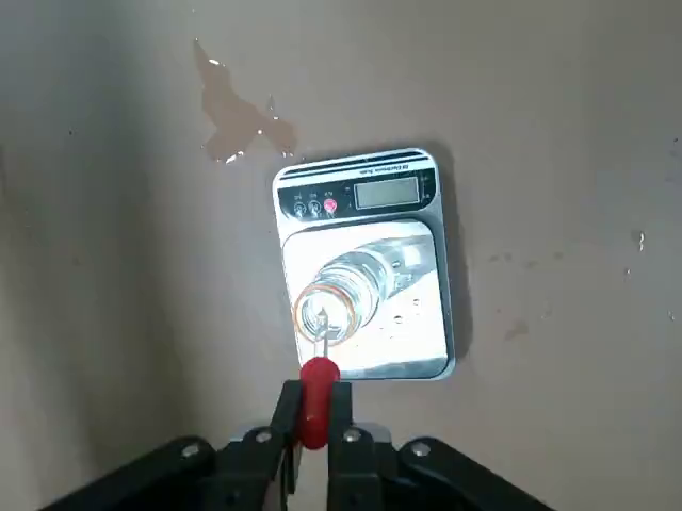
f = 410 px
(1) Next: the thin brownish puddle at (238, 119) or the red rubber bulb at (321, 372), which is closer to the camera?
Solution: The red rubber bulb
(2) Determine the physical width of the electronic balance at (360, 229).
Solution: 140 mm
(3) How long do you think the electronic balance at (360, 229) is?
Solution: 198 mm
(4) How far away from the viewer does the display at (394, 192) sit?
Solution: 347 mm
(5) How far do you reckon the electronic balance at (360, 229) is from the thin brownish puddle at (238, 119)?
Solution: 163 mm
